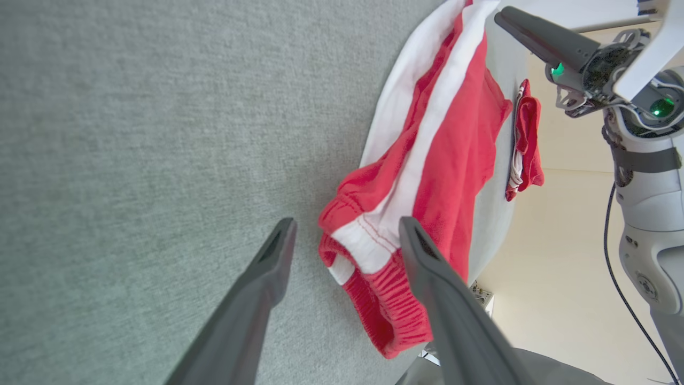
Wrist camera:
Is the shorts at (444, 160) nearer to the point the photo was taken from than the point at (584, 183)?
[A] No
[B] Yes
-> [B]
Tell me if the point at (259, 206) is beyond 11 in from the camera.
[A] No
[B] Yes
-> [A]
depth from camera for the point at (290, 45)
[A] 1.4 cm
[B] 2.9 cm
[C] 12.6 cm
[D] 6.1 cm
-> [C]
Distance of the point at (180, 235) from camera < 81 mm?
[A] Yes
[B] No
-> [B]
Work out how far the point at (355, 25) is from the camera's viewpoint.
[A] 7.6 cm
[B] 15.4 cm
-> [B]
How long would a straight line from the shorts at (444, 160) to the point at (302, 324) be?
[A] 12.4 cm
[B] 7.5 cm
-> [A]
